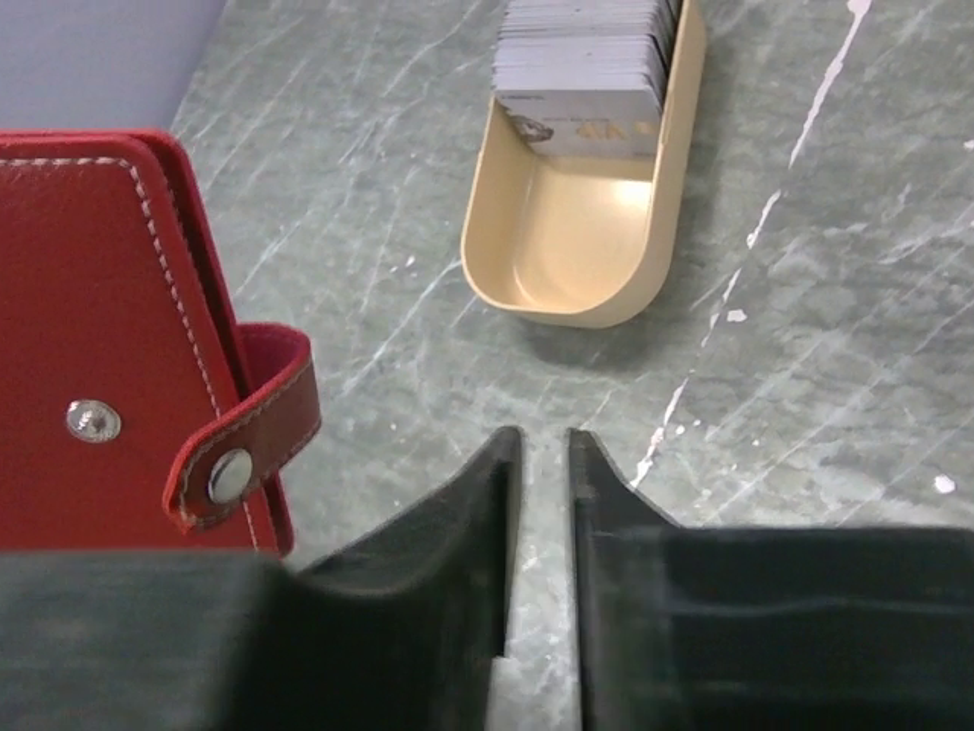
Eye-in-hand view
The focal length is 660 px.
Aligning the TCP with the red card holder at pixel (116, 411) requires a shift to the left.
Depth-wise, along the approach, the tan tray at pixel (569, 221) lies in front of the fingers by 0.209 meters.
